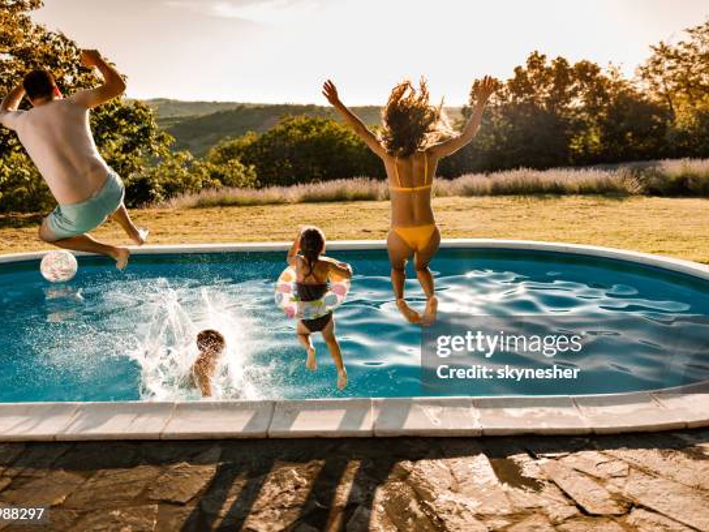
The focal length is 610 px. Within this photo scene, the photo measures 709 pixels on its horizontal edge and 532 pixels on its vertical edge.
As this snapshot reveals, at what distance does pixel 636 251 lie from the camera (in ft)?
31.7

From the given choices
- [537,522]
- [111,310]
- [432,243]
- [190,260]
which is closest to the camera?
[537,522]

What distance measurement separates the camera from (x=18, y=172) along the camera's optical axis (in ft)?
56.6

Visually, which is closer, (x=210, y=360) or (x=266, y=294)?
(x=210, y=360)

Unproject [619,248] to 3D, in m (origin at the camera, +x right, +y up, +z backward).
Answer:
(4.27, 0.28, -9.93)

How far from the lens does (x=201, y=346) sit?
6128 mm

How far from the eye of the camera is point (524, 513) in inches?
120

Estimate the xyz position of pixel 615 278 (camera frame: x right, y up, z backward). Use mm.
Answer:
(3804, -180, -8970)

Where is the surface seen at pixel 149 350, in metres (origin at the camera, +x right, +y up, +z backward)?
(-2.53, -1.04, -7.55)

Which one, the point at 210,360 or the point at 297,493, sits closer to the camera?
the point at 297,493

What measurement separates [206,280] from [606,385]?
6.47 meters

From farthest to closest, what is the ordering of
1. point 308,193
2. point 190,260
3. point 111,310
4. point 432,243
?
point 308,193
point 190,260
point 111,310
point 432,243

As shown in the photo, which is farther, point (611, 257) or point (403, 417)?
point (611, 257)

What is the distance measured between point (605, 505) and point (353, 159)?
2781 centimetres

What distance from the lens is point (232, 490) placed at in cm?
324

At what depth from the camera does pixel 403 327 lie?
26.8 feet

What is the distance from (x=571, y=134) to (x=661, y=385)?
22.8 m

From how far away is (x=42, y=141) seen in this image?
173 inches

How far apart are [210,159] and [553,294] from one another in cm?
2965

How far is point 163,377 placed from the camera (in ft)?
21.8

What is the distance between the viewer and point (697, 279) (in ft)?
25.0

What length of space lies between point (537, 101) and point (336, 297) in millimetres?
25772

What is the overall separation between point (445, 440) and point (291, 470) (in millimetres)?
957
